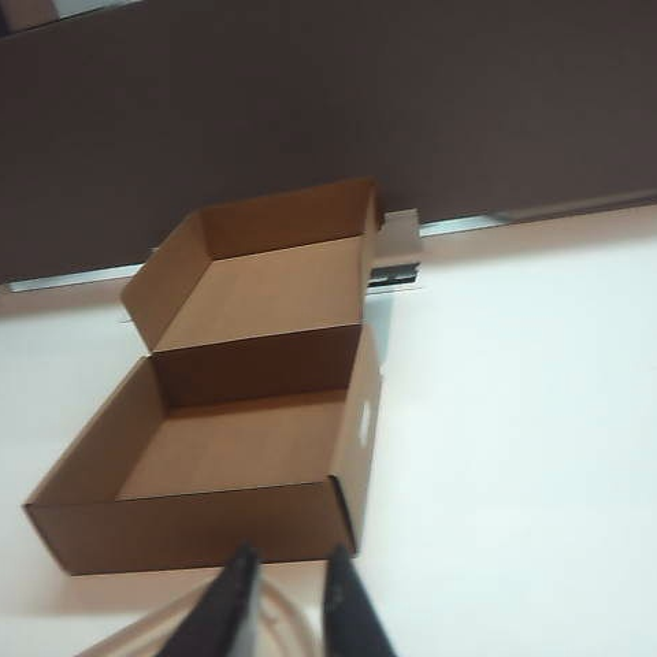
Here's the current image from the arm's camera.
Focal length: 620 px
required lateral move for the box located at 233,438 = left
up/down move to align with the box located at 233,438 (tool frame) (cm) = down: 26.5
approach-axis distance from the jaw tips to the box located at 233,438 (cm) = 32.4
